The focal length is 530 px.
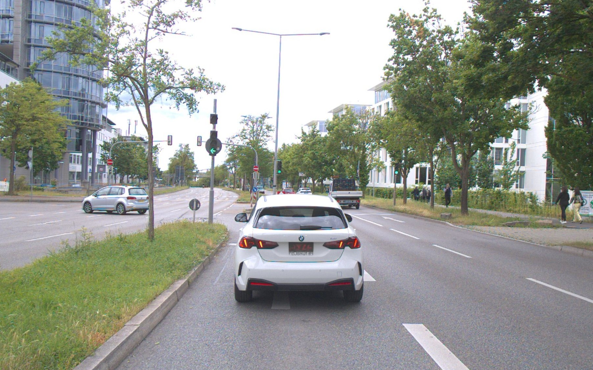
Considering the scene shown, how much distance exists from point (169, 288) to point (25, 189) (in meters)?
55.0

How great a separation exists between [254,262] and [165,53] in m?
7.00

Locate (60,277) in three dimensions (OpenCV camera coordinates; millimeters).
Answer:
(-3520, 1312, 7893)

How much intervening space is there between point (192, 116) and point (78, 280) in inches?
195

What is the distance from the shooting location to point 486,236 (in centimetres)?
1826

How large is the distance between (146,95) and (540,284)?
8.83m

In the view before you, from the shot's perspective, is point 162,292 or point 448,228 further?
point 448,228

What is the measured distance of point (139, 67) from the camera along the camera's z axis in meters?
10.8

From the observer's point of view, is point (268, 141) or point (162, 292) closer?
point (162, 292)

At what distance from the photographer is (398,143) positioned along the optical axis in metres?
34.3

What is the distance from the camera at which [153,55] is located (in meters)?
12.1

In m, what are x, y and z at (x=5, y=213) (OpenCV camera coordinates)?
(-16.64, 1.57, 30.29)

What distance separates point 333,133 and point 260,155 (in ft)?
30.1

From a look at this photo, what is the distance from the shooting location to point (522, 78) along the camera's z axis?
16001 millimetres

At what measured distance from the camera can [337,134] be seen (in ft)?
196

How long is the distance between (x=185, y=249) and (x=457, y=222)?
16.7 m

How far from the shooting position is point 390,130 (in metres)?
35.3

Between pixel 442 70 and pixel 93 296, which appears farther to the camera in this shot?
pixel 442 70

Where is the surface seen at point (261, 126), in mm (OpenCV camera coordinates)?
(-5019, -8064, 75789)

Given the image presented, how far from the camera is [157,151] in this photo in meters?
12.1

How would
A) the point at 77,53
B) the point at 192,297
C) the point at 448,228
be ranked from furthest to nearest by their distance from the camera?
the point at 448,228, the point at 77,53, the point at 192,297

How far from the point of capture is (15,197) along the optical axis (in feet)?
153

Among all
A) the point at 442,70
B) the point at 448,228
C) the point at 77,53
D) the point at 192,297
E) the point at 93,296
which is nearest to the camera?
the point at 93,296
